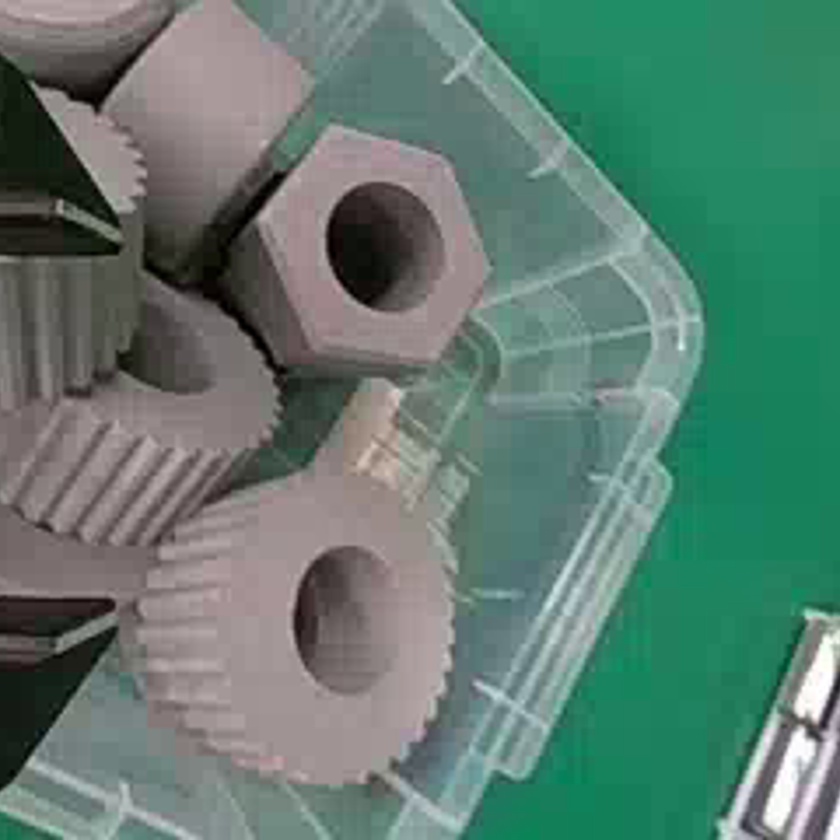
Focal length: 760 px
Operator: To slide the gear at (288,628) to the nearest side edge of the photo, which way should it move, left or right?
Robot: left
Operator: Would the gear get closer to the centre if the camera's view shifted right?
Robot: no
